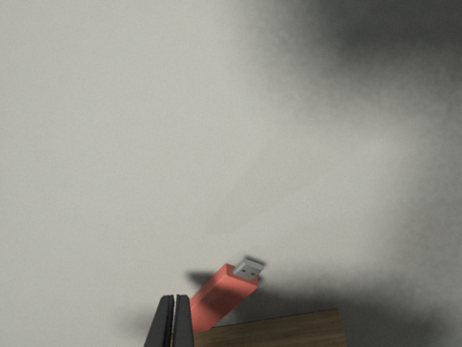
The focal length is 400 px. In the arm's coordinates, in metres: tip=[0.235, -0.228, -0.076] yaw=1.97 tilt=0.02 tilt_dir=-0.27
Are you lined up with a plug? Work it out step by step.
Plug: at (223, 293)
Spot straight below the gripper: (179, 264)
Gap right in the picture ~ 0.014 m
Gap up in the picture ~ -0.009 m
Picture right, in the arm's axes = (cos(yaw), sin(yaw)) = (cos(1.97), sin(1.97)) = (-0.389, 0.921)
Picture up, in the arm's axes = (-sin(yaw), cos(yaw)) = (-0.921, -0.389)
Move = gap right * picture right + gap up * picture up = 0.014 * (-0.389, 0.921) + (-0.009) * (-0.921, -0.389) = (0.003, 0.016) m
New position = tip + move = (0.235, -0.228) + (0.003, 0.016) = (0.238, -0.212) m
Distance to move = sqrt(0.003**2 + 0.016**2) = 0.016 m
Lined up (within 0.02 m)? 0.016 < 0.02, so yes
